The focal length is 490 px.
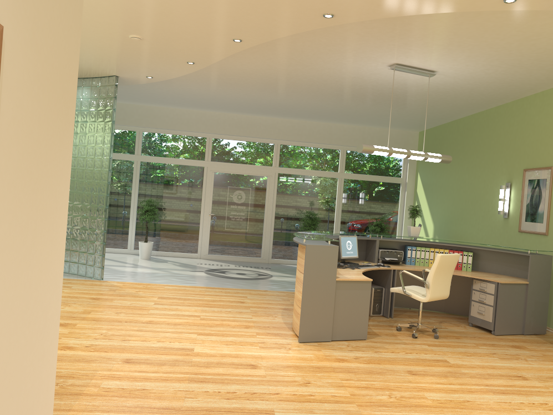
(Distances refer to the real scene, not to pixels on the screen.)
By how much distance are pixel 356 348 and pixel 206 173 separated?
287 inches

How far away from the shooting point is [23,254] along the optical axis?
234 centimetres

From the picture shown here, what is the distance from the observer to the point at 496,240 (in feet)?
27.6

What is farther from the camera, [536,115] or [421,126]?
[421,126]

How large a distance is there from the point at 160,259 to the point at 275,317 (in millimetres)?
5249

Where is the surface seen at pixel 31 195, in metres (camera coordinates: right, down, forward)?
(-1.18, -0.06, 2.37)

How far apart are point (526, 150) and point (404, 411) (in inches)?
218

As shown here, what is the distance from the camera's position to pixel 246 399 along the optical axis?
3.74 metres

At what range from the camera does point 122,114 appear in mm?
11411

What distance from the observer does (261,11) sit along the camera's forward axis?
478cm

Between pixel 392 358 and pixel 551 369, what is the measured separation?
5.45 feet

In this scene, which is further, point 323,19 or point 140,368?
point 323,19

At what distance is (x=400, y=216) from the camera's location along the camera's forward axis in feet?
40.3

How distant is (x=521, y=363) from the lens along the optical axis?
17.3ft

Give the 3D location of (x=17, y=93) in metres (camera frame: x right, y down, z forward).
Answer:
(-1.12, -0.49, 2.13)

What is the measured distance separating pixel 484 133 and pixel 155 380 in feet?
24.7

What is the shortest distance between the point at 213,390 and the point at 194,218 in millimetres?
8123

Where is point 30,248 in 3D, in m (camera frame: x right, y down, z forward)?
(-1.21, 0.20, 2.41)

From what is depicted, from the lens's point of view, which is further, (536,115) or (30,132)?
(536,115)

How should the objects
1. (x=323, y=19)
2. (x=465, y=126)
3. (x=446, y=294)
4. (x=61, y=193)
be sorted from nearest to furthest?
(x=61, y=193) < (x=323, y=19) < (x=446, y=294) < (x=465, y=126)

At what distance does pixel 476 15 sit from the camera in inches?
191

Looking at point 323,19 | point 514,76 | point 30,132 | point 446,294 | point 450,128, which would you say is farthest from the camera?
point 450,128

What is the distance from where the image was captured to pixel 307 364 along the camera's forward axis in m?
4.67
